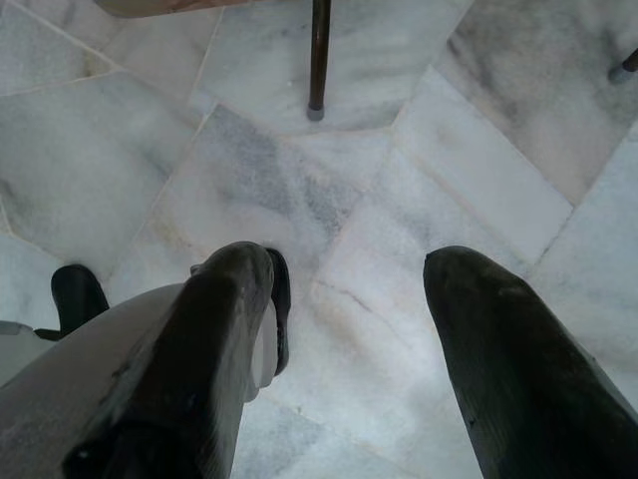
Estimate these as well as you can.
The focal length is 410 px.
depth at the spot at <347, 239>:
638 mm
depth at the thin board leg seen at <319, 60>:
508 mm
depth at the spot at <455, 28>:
625 mm
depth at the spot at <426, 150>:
634 mm
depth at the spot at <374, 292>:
641 mm
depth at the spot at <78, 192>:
634 mm
